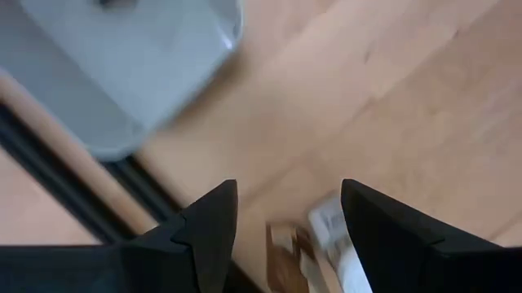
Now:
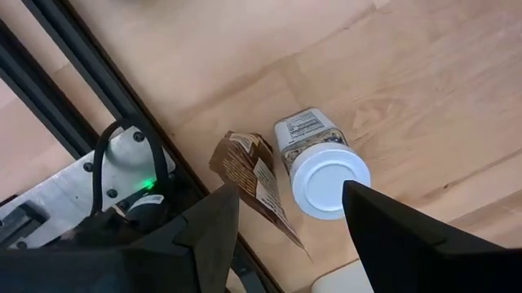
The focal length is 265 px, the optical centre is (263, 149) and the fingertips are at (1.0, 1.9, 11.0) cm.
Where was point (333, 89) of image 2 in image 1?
[354, 171]
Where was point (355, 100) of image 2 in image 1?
[375, 178]
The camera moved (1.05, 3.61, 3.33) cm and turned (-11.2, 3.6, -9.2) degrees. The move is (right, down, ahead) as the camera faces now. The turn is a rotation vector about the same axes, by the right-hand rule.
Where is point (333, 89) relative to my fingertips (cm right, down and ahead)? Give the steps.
Same point in image 1: (354, 171)
Lens distortion: small
Without the rotation = (354, 171) rotated by (11.2, -3.6, 9.2) degrees = (335, 132)
Parallax in y = 132 − 89 = 43 px
Pixels from centre = 132 − 149 = -17 px
Depth = (focal length × move down − pixels from centre × move ahead) ÷ parallax = (265 × 3.61 − (-17) × 3.33) ÷ 43 = (956.65 − (-56.61)) ÷ 43 = 1013.26 ÷ 43 = 23.6 cm
Right of the camera = (x − centre x) × depth ÷ focal length = (333 − 263) × 23.6 ÷ 265 = 6.2 cm
Down from the camera = (y − centre y) × depth ÷ focal length = (89 − 149) × 23.6 ÷ 265 = -5.3 cm
From the fingertips = (right, down, depth) − fingertips = (6.2, -5.3, 23.6) − (1.0, 1.9, 11.0) = (5.2, -7.2, 12.6) cm
Would the fingertips close on that exact spot? no
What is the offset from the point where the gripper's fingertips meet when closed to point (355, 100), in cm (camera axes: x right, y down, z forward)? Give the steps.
Same point in image 1: (375, 178)
Lens distortion: small
Without the rotation = (375, 178) rotated by (11.2, -3.6, 9.2) degrees = (353, 142)
Parallax in y = 142 − 100 = 42 px
Pixels from centre = 142 − 149 = -7 px
Depth = (focal length × move down − pixels from centre × move ahead) ÷ parallax = (265 × 3.61 − (-7) × 3.33) ÷ 42 = (956.65 − (-23.31)) ÷ 42 = 979.96 ÷ 42 = 23.3 cm
Right of the camera = (x − centre x) × depth ÷ focal length = (355 − 263) × 23.3 ÷ 265 = 8.1 cm
Down from the camera = (y − centre y) × depth ÷ focal length = (100 − 149) × 23.3 ÷ 265 = -4.3 cm
From the fingertips = (right, down, depth) − fingertips = (8.1, -4.3, 23.3) − (1.0, 1.9, 11.0) = (7.1, -6.2, 12.3) cm
Would the fingertips close on that exact spot? no
